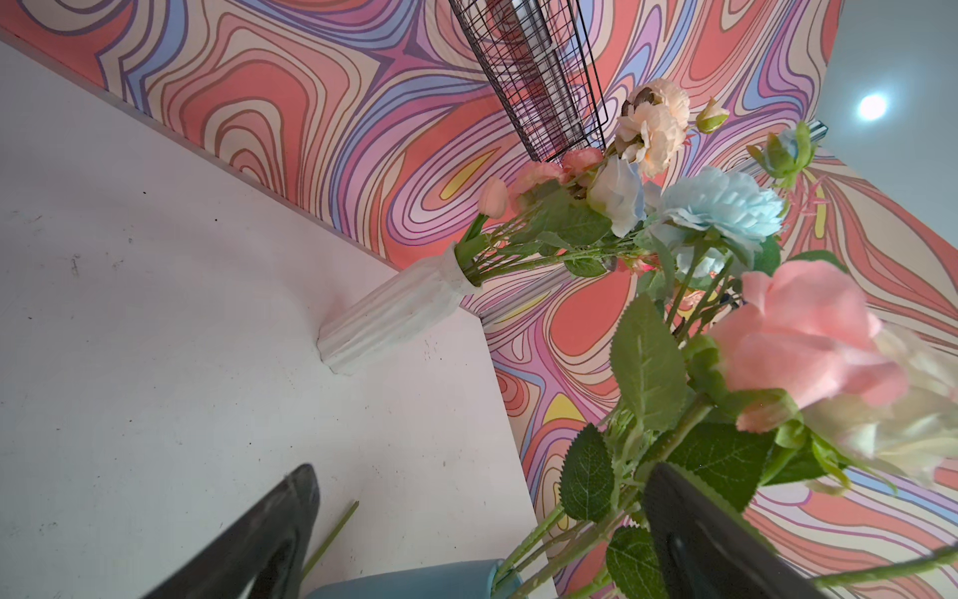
gap between jaw tips and the faceted white vase at pixel <420, 296>? 33 cm
What is the up/down distance the TCP must travel in the tool frame to align with the smooth matte blue vase at pixel <450, 581>? 21 cm down
how far left or right do the fingers have to go to be in line with the smooth matte blue vase at pixel <450, 581> 2 cm left
Tell me whether the jaws would still fall short of the smooth matte blue vase at pixel <450, 581> once pushed 10 cm along their axis. (Y/N) N
